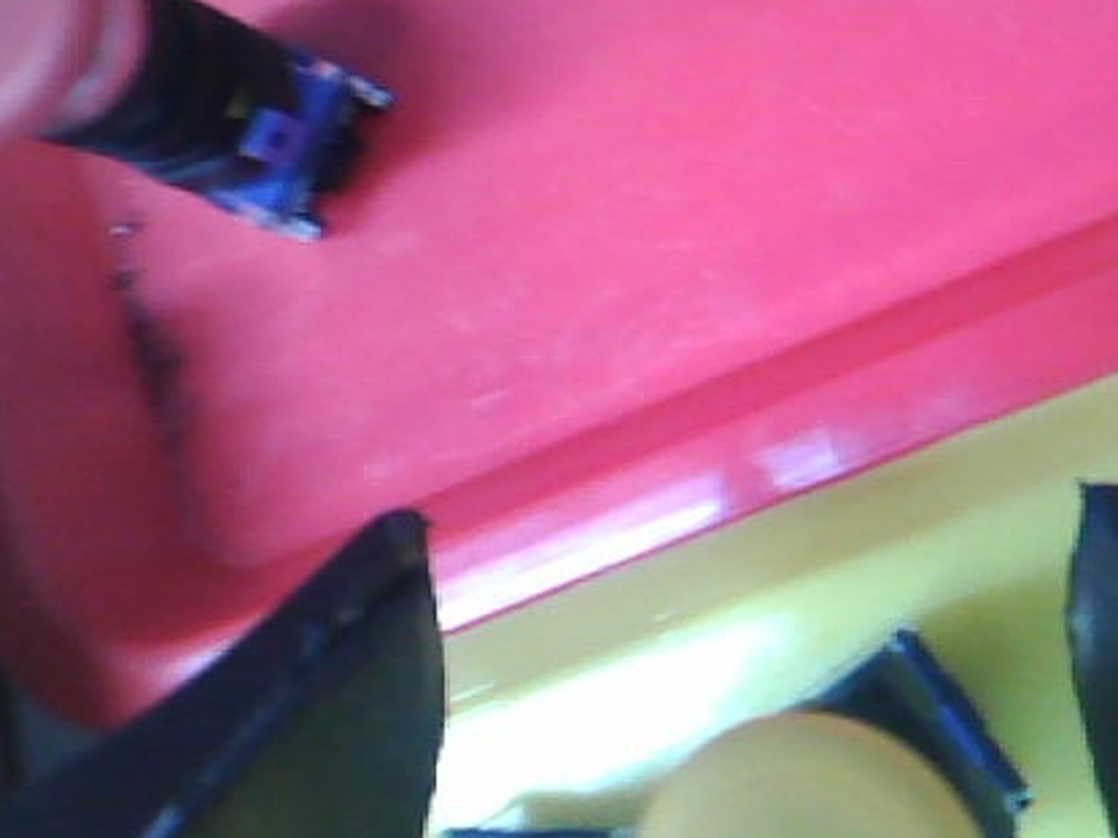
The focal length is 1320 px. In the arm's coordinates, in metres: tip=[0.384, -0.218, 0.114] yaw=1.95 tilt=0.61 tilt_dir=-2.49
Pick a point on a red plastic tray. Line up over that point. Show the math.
Red plastic tray: at (898, 28)
Where the gripper would land: (889, 572)
Offset right in the picture: about 0.006 m
Offset up in the picture: about 0.087 m
Picture right, in the arm's axes = (cos(yaw), sin(yaw)) = (cos(1.95), sin(1.95)) = (-0.370, 0.929)
Picture up, in the arm's axes = (-sin(yaw), cos(yaw)) = (-0.929, -0.370)
Move = offset right * picture right + offset up * picture up = 0.006 * (-0.370, 0.929) + 0.087 * (-0.929, -0.370) = (-0.083, -0.027) m
New position = tip + move = (0.384, -0.218) + (-0.083, -0.027) = (0.301, -0.245) m
Length of the move = sqrt((-0.083)^2 + (-0.027)^2) = 0.087 m
Lined up before the move (within 0.02 m)? 0.087 >= 0.02, so no
